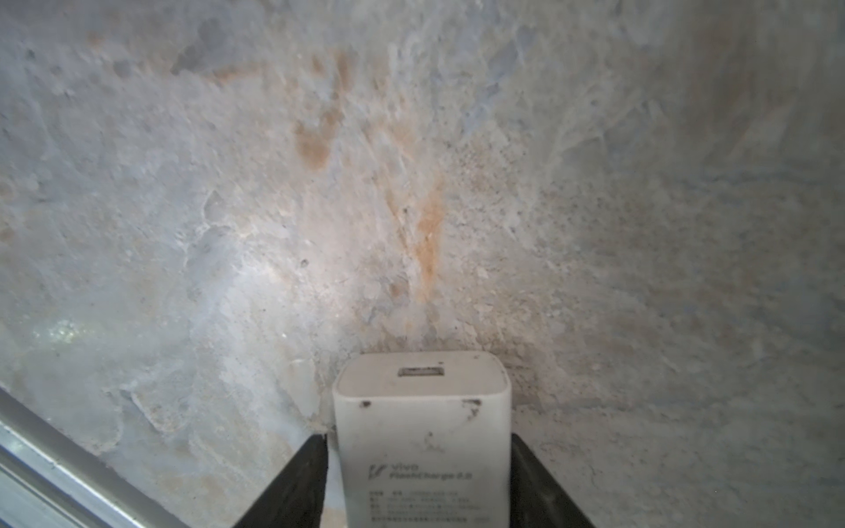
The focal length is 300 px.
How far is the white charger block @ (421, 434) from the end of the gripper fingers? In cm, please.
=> 2.6
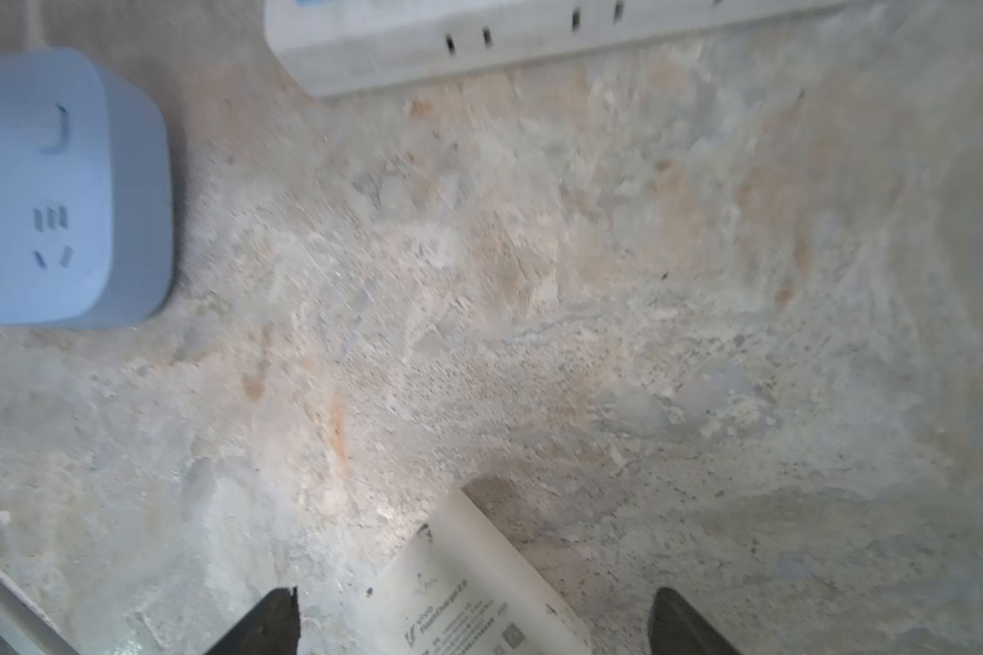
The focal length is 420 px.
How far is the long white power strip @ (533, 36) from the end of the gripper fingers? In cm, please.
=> 16.9
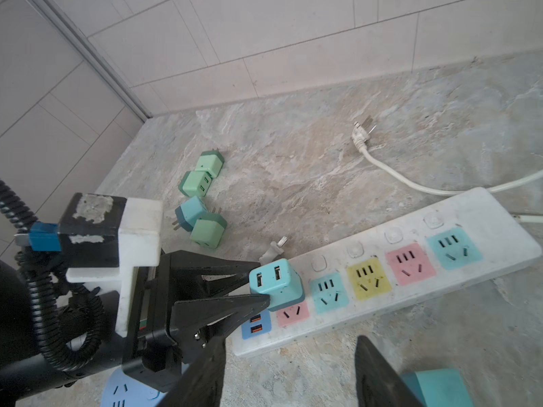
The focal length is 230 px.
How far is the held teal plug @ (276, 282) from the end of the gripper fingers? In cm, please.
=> 11.0
